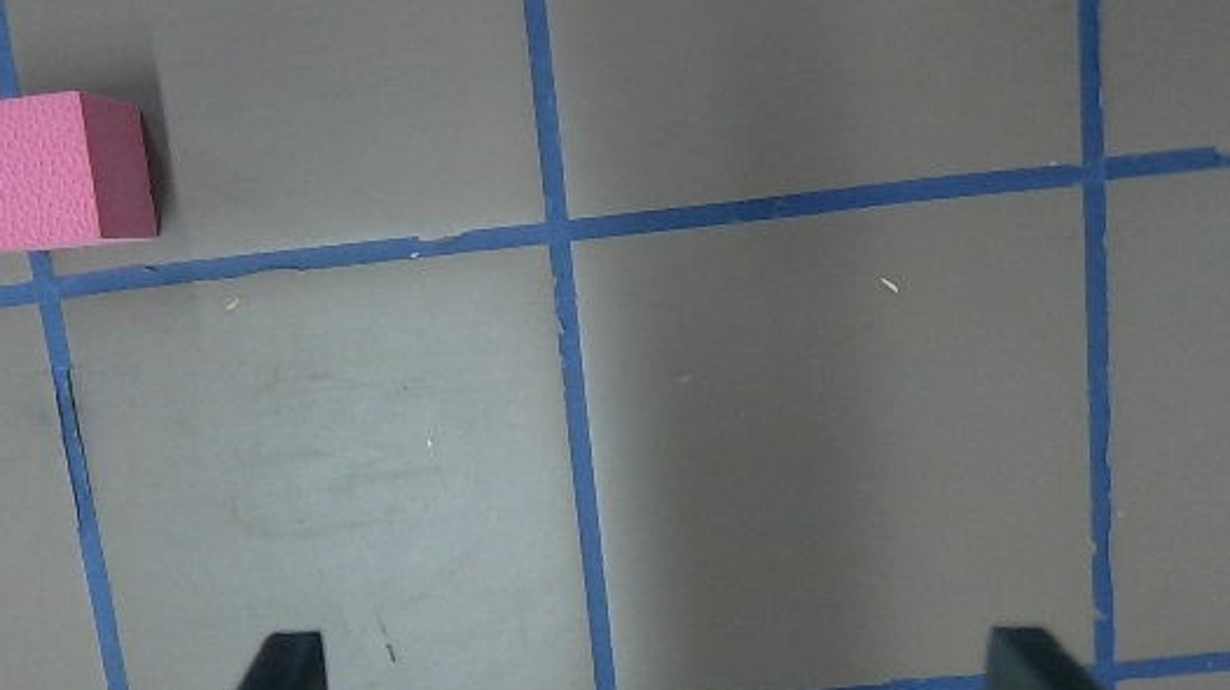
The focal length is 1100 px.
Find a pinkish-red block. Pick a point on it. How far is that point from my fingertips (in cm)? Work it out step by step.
Where the fingertips would meet: pixel (654, 647), depth ~ 15.9 cm
Pinkish-red block: pixel (45, 174), depth ~ 44.4 cm
Ahead = object depth - fingertip depth = 44.4 - 15.9 = 28.5 cm
Right of the fingertips ~ -22.7 cm
Down from the fingertips ~ -12.3 cm
Straight-line distance = sqrt(ahead**2 + right**2 + down**2) = sqrt(28.5**2 + (-22.7)**2 + (-12.3)**2) = 38.5 cm
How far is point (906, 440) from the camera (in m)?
0.51
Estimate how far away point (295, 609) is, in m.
0.54
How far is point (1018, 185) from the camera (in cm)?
49.0
